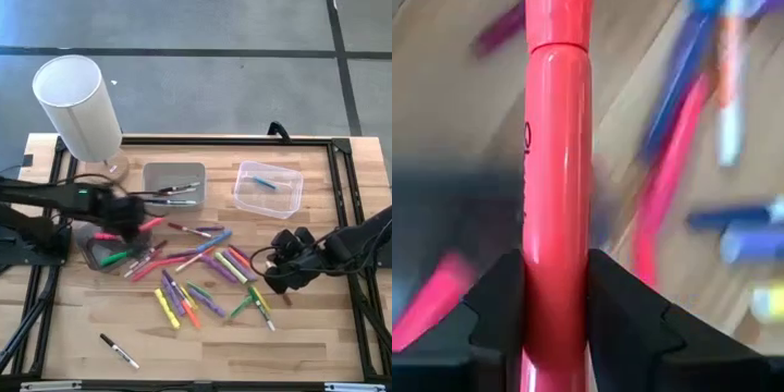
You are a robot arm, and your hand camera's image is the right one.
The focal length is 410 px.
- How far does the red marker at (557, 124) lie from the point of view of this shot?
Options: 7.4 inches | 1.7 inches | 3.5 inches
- 3.5 inches
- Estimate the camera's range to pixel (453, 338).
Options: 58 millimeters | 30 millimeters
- 58 millimeters
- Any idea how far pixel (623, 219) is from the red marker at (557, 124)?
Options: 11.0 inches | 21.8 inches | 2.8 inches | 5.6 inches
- 5.6 inches
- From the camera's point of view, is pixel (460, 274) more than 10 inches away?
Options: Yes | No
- No
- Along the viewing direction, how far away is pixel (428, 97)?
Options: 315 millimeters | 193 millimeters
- 193 millimeters
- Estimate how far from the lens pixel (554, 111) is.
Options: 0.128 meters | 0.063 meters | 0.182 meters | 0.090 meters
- 0.090 meters
